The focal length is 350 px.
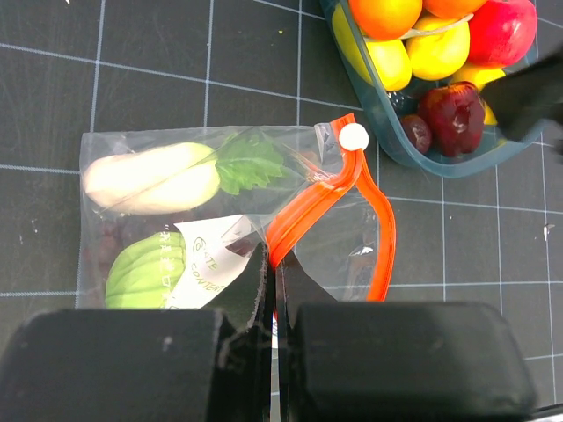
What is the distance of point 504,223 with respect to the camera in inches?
19.63

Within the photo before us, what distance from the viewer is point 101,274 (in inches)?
12.12

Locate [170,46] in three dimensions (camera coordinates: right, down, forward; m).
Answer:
(-0.115, -0.170, 0.350)

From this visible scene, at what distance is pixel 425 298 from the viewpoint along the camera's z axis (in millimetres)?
436

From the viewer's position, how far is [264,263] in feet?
0.40

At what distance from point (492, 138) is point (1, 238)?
529mm

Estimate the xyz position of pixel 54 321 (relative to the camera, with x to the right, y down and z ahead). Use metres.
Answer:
(-0.022, 0.011, 0.033)

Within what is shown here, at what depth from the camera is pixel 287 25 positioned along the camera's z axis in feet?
1.31

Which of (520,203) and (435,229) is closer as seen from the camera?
(435,229)

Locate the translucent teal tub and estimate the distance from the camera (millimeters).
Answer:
[422, 163], 353 millimeters

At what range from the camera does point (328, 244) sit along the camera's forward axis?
1.291 ft

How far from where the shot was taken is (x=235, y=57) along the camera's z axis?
0.37 meters

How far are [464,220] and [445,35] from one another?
0.24m

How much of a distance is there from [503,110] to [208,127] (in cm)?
26.9

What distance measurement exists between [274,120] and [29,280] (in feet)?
0.91

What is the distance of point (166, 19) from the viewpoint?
0.35 metres

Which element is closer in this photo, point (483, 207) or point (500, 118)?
point (500, 118)

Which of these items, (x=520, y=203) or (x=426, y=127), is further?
(x=520, y=203)
